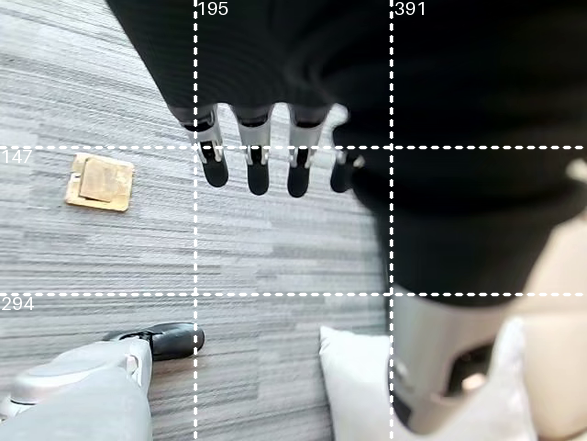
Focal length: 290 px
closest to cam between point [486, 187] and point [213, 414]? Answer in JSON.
{"result": "point [486, 187]"}
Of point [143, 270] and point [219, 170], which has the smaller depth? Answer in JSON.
{"result": "point [219, 170]"}
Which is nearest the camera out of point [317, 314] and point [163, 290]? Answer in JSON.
{"result": "point [163, 290]"}
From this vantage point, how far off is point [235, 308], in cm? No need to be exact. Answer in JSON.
{"result_cm": 64}
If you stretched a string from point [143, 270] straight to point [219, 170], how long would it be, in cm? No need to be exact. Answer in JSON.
{"result_cm": 48}
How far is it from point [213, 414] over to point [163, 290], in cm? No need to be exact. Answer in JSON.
{"result_cm": 27}
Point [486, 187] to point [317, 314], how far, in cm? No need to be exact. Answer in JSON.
{"result_cm": 71}
